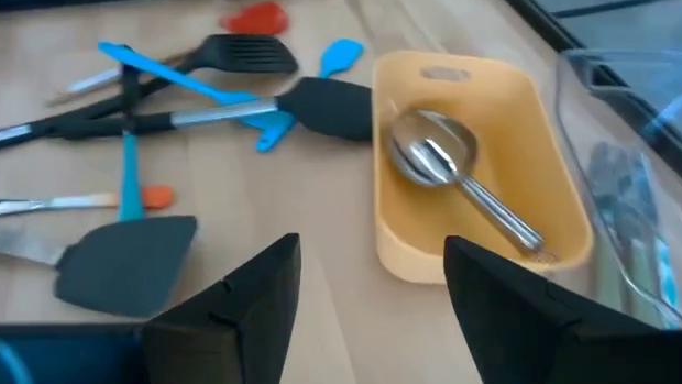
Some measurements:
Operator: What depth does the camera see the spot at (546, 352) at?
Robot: Around 2.5 in.
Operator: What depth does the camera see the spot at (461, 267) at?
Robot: Around 3.7 in.
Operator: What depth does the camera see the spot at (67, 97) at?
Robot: Around 15.3 in.
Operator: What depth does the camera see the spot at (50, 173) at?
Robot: Around 13.2 in.
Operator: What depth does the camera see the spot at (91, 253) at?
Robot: Around 11.0 in.
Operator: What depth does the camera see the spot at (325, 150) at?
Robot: Around 14.3 in.
